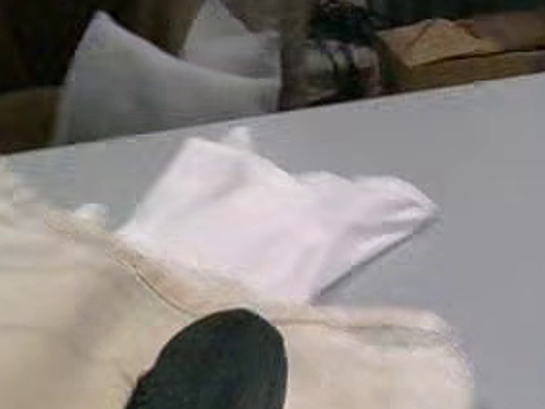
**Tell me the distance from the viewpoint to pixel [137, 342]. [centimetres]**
About 30 cm

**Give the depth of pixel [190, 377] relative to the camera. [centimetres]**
About 8 cm

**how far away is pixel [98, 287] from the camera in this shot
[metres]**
About 0.32 m

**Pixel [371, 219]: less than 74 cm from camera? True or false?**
True

